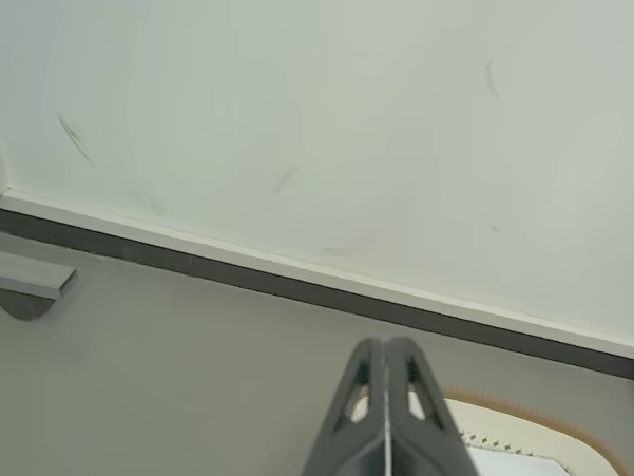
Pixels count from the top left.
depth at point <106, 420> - 57 centimeters
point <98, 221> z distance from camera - 76 centimeters
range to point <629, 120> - 56 centimeters
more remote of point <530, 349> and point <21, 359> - Point <530, 349>
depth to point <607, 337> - 72 centimeters
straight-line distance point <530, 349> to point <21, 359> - 69 centimeters
